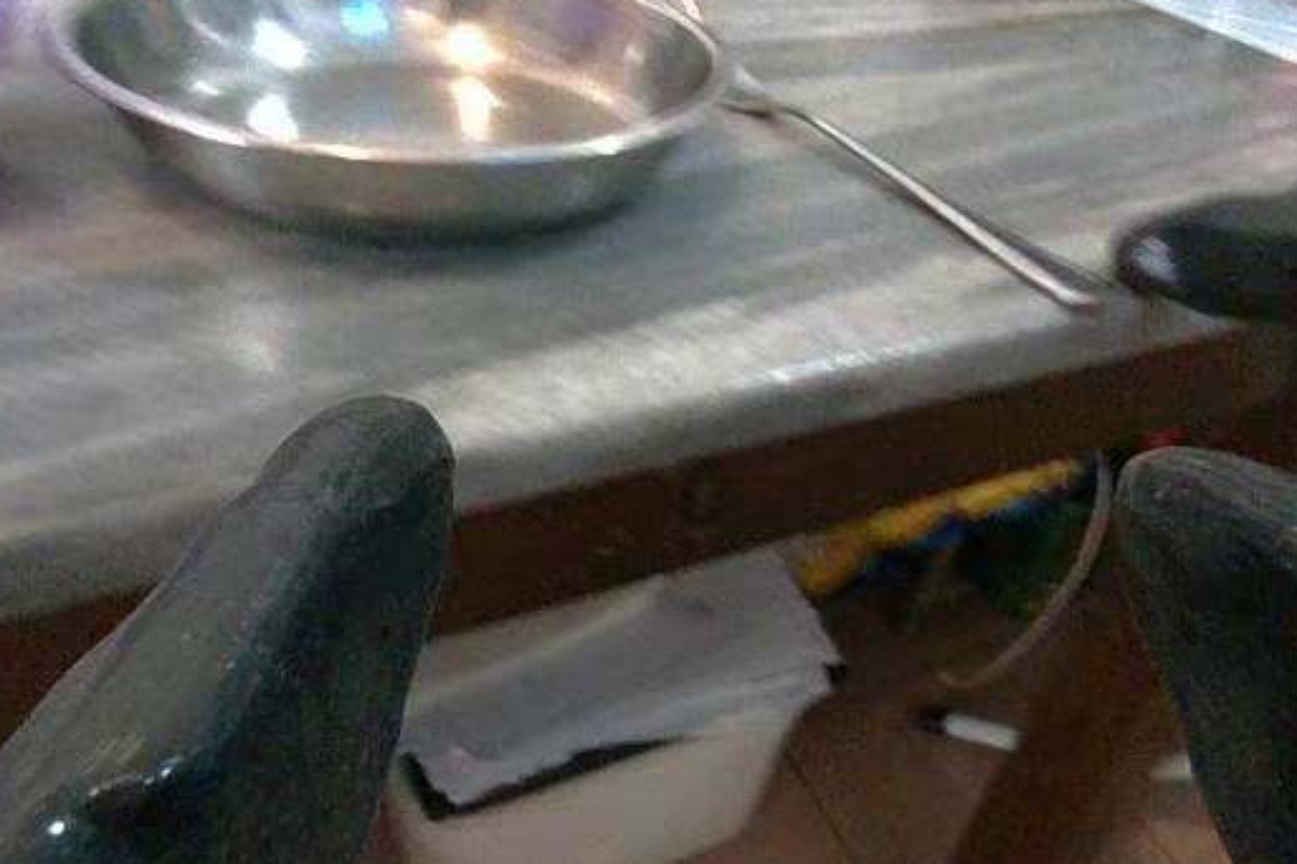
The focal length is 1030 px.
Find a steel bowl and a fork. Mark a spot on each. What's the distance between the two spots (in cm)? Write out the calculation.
Steel bowl: pixel (391, 92), depth ≈ 27.3 cm
Fork: pixel (1067, 282), depth ≈ 24.9 cm
Gap in the image plane ≈ 18.0 cm
Depth gap = 27.3 − 24.9 = 2.4 cm
Distance = √(gap in the image plane² + depth gap²) = √(18.0² + 2.4²) = 18.2 cm
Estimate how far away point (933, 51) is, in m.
0.403
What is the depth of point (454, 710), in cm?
66.4
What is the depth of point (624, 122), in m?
0.284
